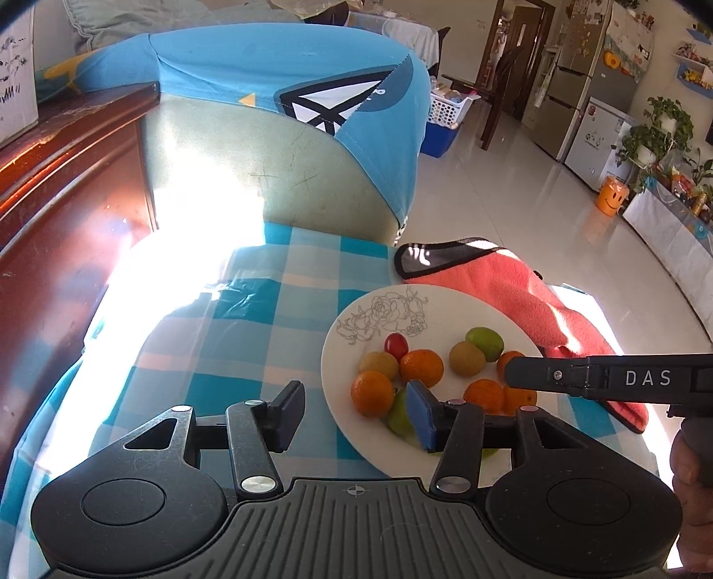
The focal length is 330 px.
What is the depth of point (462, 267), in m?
0.357
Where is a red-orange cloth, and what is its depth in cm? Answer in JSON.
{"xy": [471, 266], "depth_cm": 35.8}
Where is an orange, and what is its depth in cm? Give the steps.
Location: (419, 364)
Opposite edges: (399, 364), (443, 371)
Apparent size = sqrt((443 - 399)^2 + (371 - 364)^2) = 45 px
Real size: about 3.4 cm
Depth = focal length * real size / apparent size = 330 * 3.4 / 45 = 24.9 cm
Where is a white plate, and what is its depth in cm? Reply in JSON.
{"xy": [434, 316], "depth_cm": 31.4}
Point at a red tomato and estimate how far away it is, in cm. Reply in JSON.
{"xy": [397, 346], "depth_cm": 26.3}
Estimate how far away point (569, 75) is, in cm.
205.0
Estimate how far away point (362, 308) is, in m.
0.296
